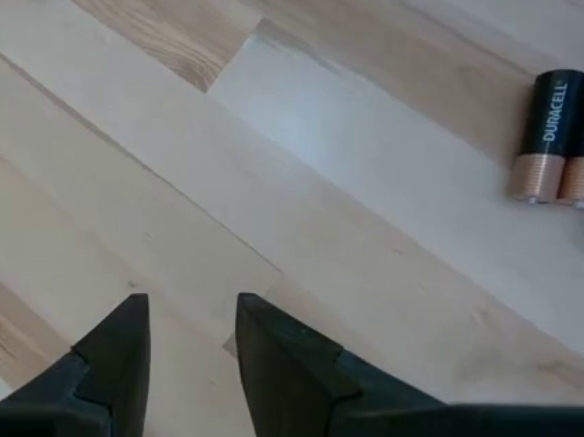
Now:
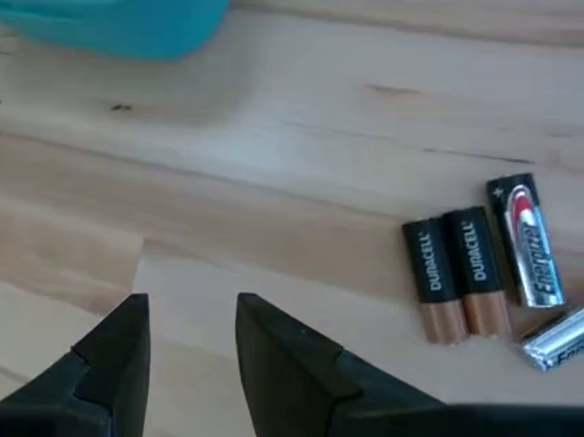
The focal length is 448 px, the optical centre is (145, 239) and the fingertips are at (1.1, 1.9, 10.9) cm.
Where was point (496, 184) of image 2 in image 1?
out of view
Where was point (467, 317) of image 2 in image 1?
[561, 181]
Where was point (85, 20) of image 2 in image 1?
out of view
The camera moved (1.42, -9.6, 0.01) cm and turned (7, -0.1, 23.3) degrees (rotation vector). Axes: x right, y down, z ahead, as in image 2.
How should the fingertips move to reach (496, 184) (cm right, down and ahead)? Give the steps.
Same point in image 1: out of view, so can't triangulate
Depth ≈ 16.6 cm
Right of the camera = (x - centre x) · depth / focal length = (496 - 145) · 16.6 / 448 = 13.0 cm
Down from the camera = (y - centre y) · depth / focal length = (184 - 239) · 16.6 / 448 = -2.0 cm
From the fingertips = (right, down, depth) - fingertips = (13.0, -2.0, 16.6) - (1.1, 1.9, 10.9) = (11.9, -3.9, 5.7) cm
Between the fingers? no
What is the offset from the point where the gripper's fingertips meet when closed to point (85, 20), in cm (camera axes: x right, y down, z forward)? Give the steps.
Same point in image 1: out of view, so can't triangulate
Depth ≈ 15.9 cm
Right of the camera = (x - centre x) · depth / focal length = (85 - 145) · 15.9 / 448 = -2.1 cm
Down from the camera = (y - centre y) · depth / focal length = (20 - 239) · 15.9 / 448 = -7.8 cm
From the fingertips = (right, down, depth) - fingertips = (-2.1, -7.8, 15.9) - (1.1, 1.9, 10.9) = (-3.2, -9.7, 5.0) cm
Between the fingers? no
